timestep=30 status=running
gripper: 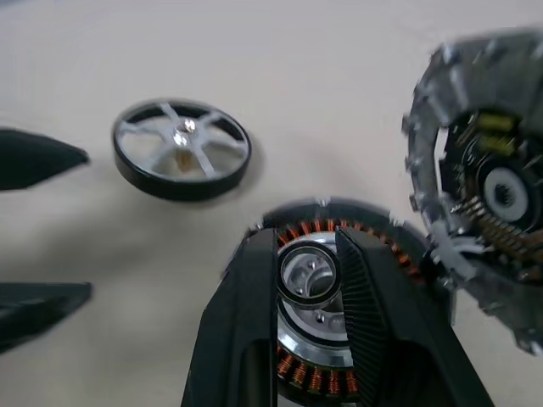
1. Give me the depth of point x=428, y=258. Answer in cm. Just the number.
14.1
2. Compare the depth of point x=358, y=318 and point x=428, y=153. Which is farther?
point x=428, y=153
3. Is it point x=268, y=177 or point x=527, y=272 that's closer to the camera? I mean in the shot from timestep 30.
point x=527, y=272
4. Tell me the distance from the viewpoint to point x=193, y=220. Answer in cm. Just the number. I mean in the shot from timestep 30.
19.4
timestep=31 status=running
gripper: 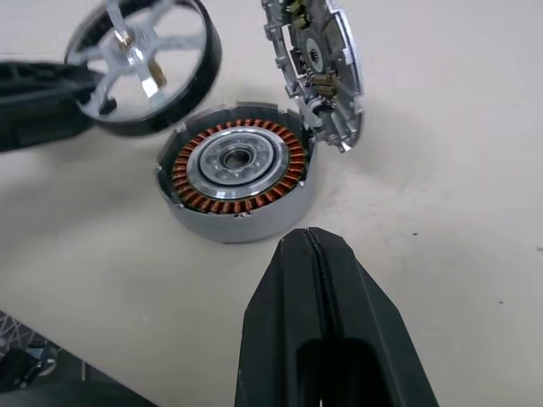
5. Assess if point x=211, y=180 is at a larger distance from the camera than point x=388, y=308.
Yes
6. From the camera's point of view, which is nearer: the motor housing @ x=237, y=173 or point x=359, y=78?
point x=359, y=78
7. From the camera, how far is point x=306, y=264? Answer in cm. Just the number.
7.3
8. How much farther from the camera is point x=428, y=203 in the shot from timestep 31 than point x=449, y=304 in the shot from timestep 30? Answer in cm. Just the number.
6.2
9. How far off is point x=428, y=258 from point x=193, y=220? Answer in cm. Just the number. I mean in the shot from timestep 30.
12.4
